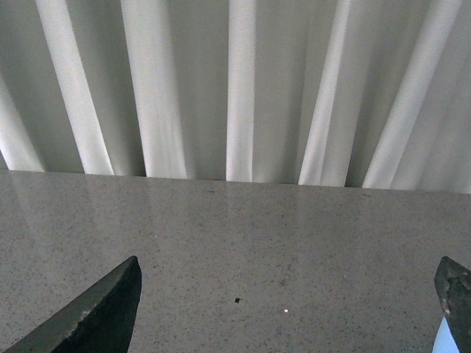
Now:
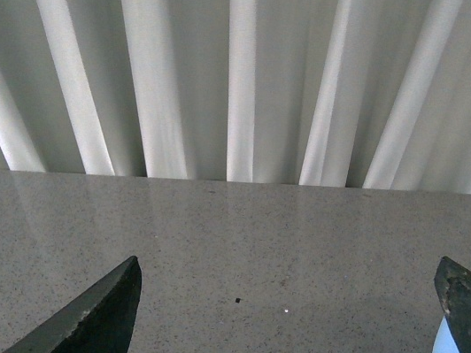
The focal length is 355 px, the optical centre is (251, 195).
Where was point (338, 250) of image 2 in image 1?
[338, 250]
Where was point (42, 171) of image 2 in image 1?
[41, 170]
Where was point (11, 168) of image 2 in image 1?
[10, 168]
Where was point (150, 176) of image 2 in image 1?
[149, 176]
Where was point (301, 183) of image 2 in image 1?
[300, 183]
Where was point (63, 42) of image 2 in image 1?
[62, 42]
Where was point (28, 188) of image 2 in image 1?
[27, 187]
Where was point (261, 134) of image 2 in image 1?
[261, 133]
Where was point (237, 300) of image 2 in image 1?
[237, 300]
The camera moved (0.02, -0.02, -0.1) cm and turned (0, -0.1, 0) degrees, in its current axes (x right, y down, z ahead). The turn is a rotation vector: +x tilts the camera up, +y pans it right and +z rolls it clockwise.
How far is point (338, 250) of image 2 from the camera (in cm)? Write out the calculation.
Match in image 1: (338, 250)
Lens distortion: small
Corrected for the turn = (338, 250) rotated by (0, 0.1, 0) degrees = (339, 250)
Parallax in x = 339 - 338 = 1 px, too small to triangulate
Depth: about 50.1 cm
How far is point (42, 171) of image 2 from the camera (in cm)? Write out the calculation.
Match in image 1: (41, 170)
Lens distortion: small
Corrected for the turn = (41, 170) rotated by (0, 0.1, 0) degrees = (42, 170)
Parallax in y = 170 - 171 = -1 px, too small to triangulate
Depth: about 67.7 cm
